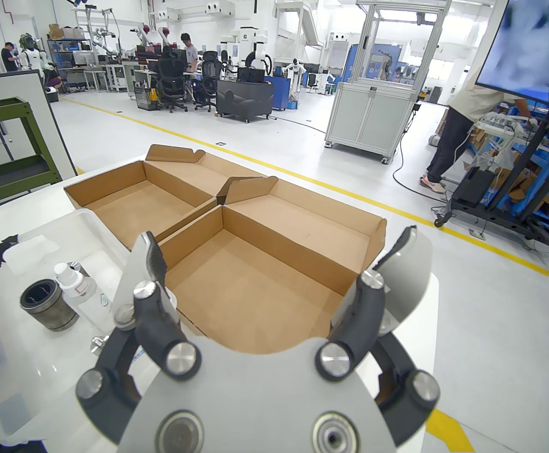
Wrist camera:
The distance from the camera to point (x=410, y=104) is 2.04 metres.
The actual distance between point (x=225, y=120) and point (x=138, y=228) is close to 3.56 metres.
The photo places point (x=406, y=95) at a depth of 2.03 metres.
